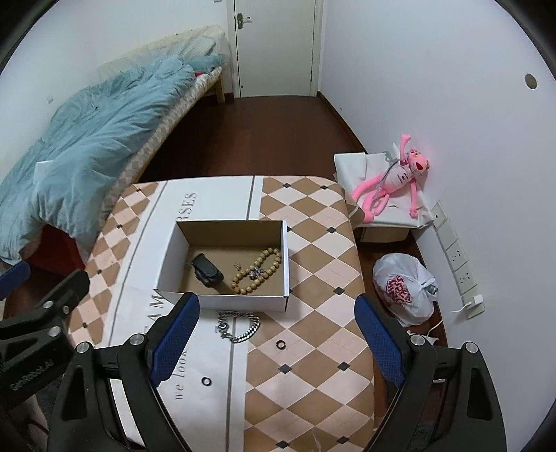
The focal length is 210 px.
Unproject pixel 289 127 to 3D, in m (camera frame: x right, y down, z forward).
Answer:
(0.109, -0.880, 1.570)

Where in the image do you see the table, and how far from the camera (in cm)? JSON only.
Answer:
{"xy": [312, 243], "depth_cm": 38.1}

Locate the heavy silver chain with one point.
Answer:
(238, 325)

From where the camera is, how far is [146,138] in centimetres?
63.5

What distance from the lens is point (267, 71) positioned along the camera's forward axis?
180.3 centimetres

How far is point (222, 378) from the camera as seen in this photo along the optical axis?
247mm

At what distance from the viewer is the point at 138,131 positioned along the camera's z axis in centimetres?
56.2

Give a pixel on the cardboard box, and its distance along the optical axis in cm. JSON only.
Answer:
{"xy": [222, 300], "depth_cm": 26.8}

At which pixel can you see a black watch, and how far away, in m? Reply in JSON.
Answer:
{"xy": [207, 271], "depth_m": 0.287}

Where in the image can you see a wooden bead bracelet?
(259, 271)

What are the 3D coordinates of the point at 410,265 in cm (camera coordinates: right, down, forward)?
(49.8, 10.8, 67.6)

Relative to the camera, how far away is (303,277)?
1.123 ft

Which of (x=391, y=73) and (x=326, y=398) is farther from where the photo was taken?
(x=391, y=73)

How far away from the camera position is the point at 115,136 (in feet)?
1.550

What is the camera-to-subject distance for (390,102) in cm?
82.0

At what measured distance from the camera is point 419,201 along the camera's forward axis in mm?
728

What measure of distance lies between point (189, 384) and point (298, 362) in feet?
0.536

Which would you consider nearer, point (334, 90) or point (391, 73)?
point (391, 73)

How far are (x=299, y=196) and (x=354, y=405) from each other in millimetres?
403

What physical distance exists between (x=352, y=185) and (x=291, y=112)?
1344 mm

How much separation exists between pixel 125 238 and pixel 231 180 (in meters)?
0.280
